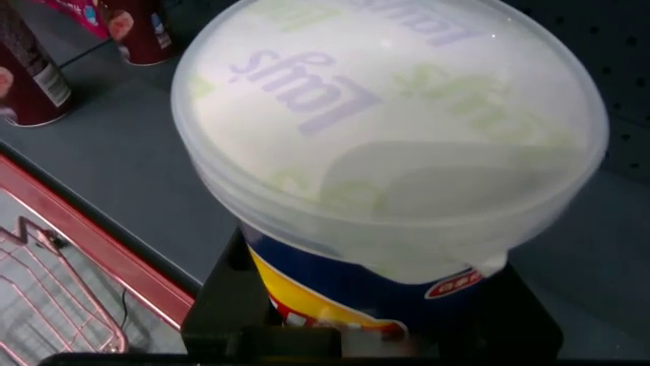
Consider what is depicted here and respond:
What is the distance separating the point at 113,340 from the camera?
1.037m

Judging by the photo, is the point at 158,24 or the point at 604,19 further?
the point at 158,24

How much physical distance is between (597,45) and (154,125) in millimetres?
399

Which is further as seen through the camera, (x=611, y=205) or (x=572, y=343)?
(x=611, y=205)

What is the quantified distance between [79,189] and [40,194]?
0.039m

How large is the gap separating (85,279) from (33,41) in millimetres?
1134

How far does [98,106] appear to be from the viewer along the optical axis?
13.71 inches

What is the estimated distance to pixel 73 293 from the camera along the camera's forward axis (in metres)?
1.129

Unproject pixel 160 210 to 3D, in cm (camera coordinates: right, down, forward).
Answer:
(-14.0, 2.1, 27.8)

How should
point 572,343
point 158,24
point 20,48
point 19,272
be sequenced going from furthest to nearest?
point 19,272 → point 158,24 → point 20,48 → point 572,343

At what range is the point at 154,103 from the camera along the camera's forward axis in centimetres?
35.7

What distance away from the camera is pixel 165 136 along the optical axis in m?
0.330

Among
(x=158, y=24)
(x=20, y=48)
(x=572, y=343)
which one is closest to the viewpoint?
(x=572, y=343)

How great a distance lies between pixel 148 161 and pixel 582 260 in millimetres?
383

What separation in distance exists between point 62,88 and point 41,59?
31mm

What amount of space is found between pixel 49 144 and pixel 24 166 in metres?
0.027

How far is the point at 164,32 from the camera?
1.222ft

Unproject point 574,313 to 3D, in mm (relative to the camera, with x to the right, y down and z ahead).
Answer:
(179, 93, 246)

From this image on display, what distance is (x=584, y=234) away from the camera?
28.6 cm

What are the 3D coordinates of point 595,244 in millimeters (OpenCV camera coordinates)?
(223, 49, 281)

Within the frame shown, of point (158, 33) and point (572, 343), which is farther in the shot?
point (158, 33)

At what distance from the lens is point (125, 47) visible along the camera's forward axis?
0.367m

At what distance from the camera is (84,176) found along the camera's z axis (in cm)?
29.5
